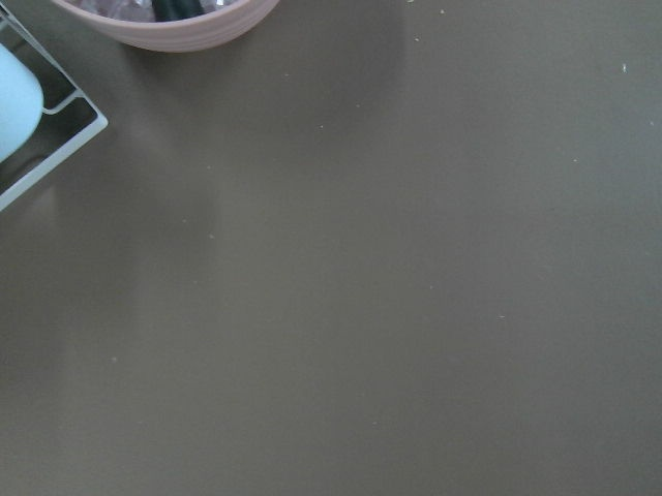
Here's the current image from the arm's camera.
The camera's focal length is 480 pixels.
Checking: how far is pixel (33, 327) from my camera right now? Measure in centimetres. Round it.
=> Pixel (33, 327) sits 35 cm from the camera.
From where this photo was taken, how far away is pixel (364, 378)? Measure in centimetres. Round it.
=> The z-distance from the camera to pixel (364, 378) is 36 cm.
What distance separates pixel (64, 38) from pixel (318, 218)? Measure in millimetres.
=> The segment joining pixel (64, 38) and pixel (318, 218) has a length of 236 mm.
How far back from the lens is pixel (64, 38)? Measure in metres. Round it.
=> Pixel (64, 38) sits 0.36 m from the camera.
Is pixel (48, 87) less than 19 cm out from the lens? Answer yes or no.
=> No.
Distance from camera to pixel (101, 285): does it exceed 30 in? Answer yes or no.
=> No.
